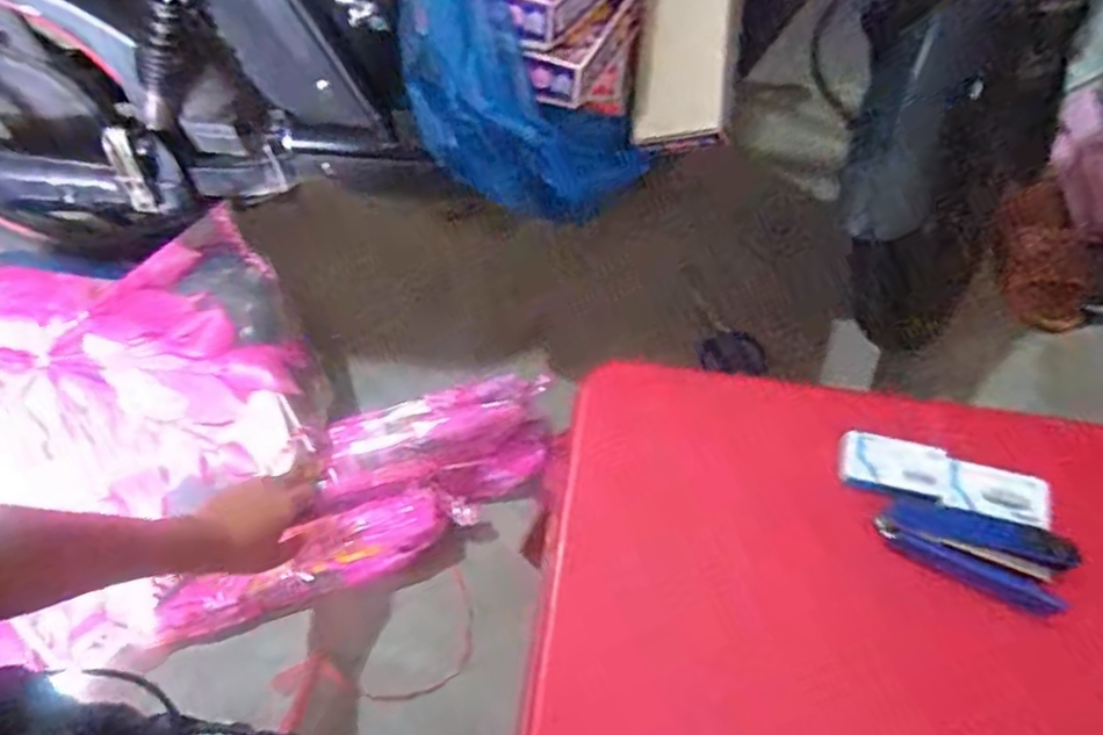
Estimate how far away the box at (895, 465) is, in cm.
41.4
